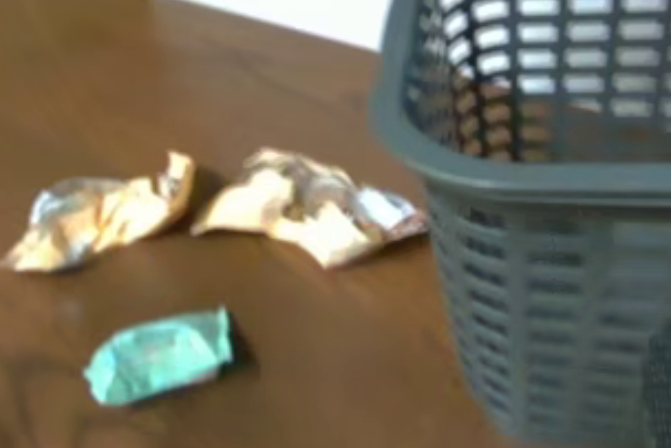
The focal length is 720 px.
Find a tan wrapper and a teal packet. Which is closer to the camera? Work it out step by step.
Tan wrapper: at (96, 212), depth ≈ 70.5 cm
Teal packet: at (168, 354), depth ≈ 56.0 cm
Comparison: 56.0 < 70.5
Answer: teal packet
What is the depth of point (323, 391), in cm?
54.5
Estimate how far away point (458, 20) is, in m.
0.545
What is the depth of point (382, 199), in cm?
65.8
